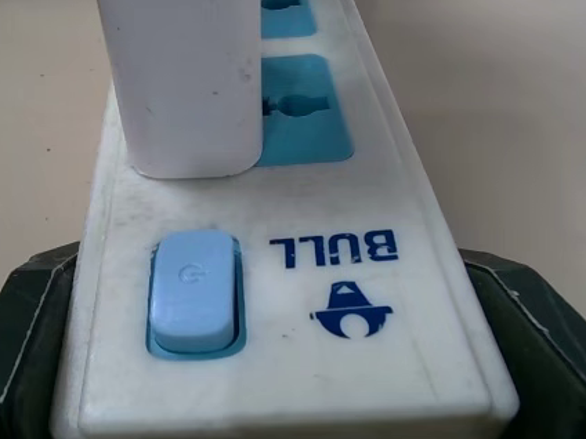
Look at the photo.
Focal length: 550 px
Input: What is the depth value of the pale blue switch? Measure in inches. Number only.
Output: 2.6
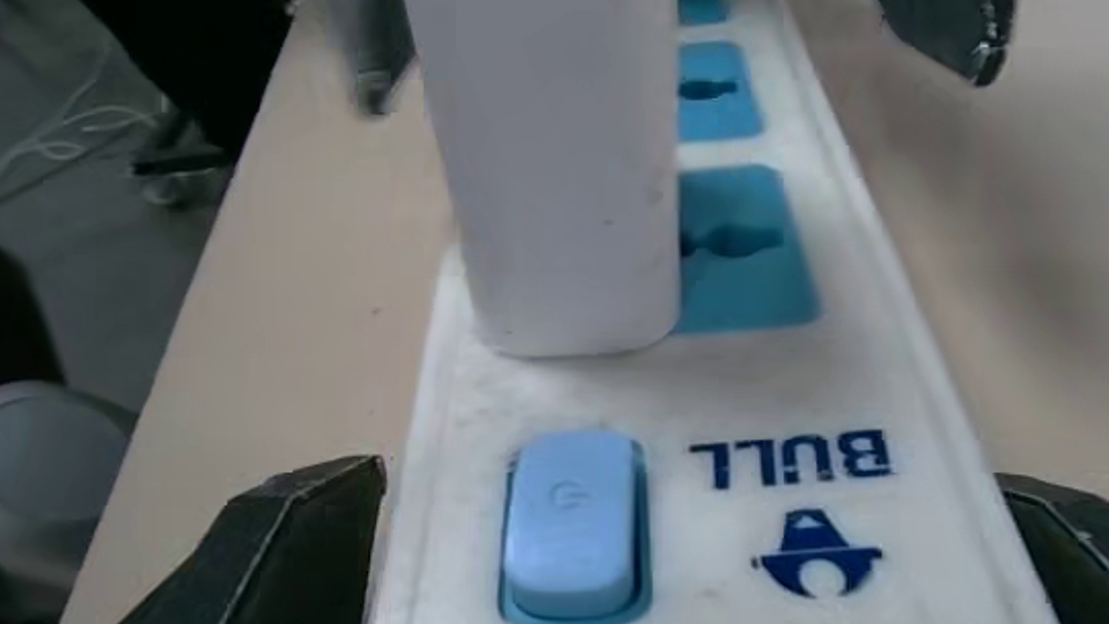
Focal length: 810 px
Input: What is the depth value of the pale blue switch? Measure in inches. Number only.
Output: 2.8
